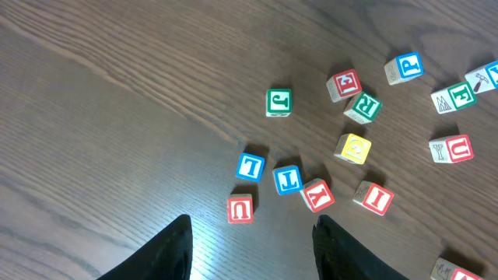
Query: how far away is the cube at (x=403, y=68) from the camera in this shot
Use cm. Roughly is fine. Reply in plain English.
Result: Its depth is about 32 cm.
Query: check: width of the blue block at (x=251, y=162) < 1.2 cm? (yes/no)
Result: No
